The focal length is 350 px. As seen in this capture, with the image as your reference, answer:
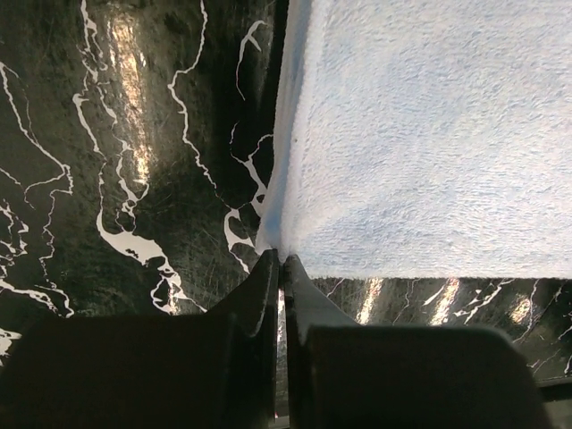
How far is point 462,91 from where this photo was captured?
0.446 feet

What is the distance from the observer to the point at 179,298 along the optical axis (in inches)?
7.20

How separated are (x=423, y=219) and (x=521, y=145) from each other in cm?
5.3

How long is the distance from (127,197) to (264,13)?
0.090m

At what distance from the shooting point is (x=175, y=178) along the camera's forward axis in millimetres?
145

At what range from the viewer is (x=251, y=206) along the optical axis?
0.524 ft

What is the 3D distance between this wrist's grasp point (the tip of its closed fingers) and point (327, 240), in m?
0.027

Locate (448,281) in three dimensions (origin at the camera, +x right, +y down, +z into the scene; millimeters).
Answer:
(99, 39, 213)

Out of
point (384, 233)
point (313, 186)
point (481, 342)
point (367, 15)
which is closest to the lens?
point (481, 342)

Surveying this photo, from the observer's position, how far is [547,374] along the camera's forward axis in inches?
12.19

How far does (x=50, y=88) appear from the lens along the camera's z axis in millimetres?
119

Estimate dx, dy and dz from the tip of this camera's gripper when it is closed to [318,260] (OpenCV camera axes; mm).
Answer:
(17, 2, 22)

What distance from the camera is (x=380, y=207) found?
0.159 meters

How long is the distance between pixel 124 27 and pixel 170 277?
0.111 m

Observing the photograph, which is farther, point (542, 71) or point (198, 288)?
point (198, 288)

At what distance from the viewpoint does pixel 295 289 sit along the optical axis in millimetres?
99

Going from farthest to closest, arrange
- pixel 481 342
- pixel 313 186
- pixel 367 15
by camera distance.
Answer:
pixel 313 186 > pixel 367 15 > pixel 481 342

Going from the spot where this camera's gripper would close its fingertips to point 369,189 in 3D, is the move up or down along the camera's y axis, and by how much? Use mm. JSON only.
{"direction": "up", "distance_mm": 32}

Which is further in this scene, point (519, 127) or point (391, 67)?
point (519, 127)

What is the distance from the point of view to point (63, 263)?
0.159 meters

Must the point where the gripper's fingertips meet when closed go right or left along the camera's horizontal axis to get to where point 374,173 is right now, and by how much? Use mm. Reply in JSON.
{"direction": "right", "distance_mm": 39}

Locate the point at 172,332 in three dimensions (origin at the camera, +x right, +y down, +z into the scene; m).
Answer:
(-0.011, 0.011, 0.033)

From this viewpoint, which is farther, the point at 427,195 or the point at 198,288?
the point at 198,288

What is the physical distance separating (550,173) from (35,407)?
0.666 ft

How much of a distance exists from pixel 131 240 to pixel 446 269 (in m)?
0.160

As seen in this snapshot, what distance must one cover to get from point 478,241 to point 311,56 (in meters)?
0.128

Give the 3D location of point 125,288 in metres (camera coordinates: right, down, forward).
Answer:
(-0.081, 0.035, 0.173)
